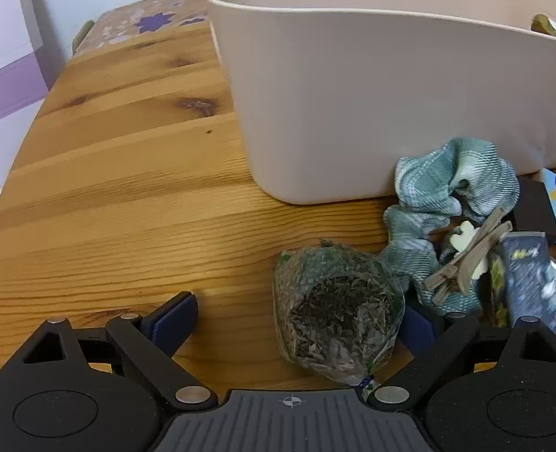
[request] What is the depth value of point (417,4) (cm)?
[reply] 25.4
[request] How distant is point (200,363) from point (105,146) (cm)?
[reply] 18.8
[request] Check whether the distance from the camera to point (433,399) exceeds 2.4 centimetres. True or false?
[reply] true
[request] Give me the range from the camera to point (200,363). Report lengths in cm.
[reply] 14.8
